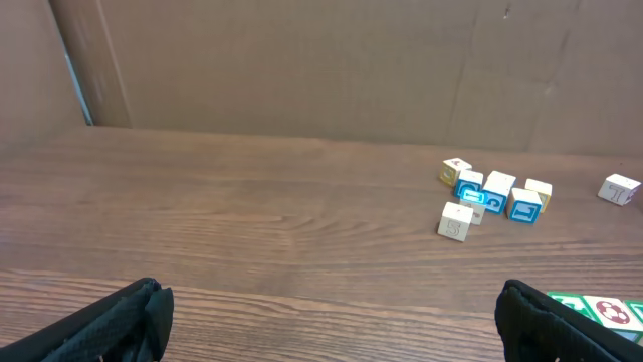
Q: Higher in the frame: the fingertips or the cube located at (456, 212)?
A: The cube located at (456, 212)
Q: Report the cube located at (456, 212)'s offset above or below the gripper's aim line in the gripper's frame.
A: 11.8cm down
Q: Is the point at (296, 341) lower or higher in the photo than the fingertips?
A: Lower
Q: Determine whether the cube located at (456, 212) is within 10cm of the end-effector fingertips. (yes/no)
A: No
